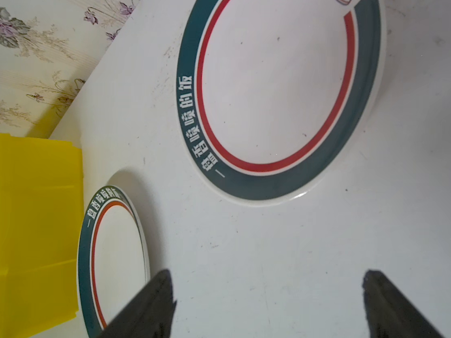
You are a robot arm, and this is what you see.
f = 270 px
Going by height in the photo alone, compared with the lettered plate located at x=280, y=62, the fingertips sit lower.
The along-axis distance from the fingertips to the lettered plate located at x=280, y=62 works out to 5.0 inches.
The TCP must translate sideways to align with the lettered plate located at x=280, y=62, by 0.5 inches to the right.
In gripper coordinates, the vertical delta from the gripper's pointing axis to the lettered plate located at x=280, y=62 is 1.6 inches up.
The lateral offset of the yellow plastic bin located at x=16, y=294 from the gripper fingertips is 11.4 inches to the left.
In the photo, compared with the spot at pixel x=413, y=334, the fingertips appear higher.
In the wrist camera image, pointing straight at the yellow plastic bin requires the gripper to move down.
